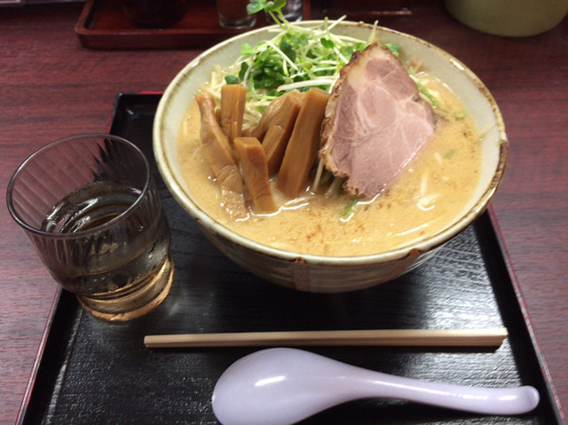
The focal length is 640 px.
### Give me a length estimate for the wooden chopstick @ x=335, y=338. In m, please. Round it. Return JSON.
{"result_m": 0.21}

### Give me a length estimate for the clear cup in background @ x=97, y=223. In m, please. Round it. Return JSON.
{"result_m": 0.12}

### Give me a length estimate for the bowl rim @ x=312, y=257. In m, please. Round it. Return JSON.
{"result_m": 0.19}

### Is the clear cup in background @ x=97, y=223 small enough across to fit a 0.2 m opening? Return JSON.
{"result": true}

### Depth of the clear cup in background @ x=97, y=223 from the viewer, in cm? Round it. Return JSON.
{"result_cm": 40}

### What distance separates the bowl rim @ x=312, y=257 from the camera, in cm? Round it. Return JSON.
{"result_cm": 33}

